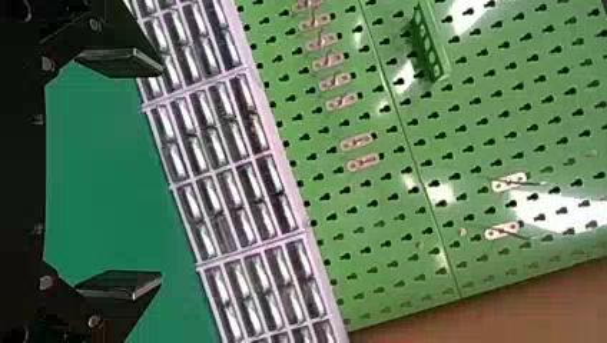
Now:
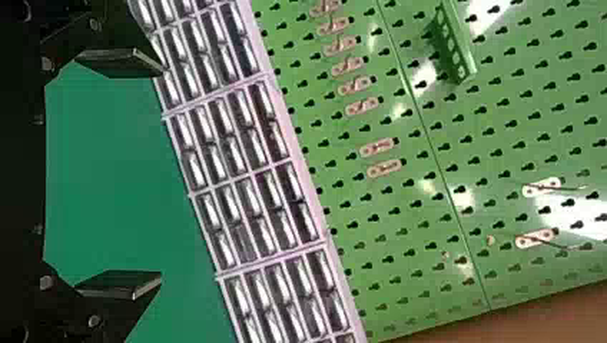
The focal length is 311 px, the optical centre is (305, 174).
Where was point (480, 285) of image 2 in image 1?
[451, 274]
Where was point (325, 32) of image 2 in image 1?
[307, 27]
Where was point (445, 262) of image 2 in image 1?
[420, 252]
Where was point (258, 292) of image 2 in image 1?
[238, 281]
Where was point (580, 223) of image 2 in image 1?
[542, 216]
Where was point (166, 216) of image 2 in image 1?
[147, 207]
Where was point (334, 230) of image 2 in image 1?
[314, 222]
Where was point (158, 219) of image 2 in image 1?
[138, 209]
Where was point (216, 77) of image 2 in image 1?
[198, 70]
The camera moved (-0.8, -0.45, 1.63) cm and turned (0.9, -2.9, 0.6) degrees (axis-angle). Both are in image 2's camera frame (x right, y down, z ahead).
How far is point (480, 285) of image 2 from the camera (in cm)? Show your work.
Same point in image 1: (451, 274)
Lens distortion: small
Corrected for the turn = (451, 274) rotated by (-0.9, 2.9, -0.6) degrees = (473, 280)
Shift in x = 473 − 480 = -7 px, too small to triangulate
Depth ≈ 67.4 cm
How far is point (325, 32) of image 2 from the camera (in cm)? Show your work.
Same point in image 1: (307, 27)
Lens distortion: small
Corrected for the turn = (307, 27) rotated by (-0.9, 2.9, -0.6) degrees = (321, 33)
Shift in x = 321 − 325 = -4 px, too small to triangulate
Depth ≈ 71.6 cm
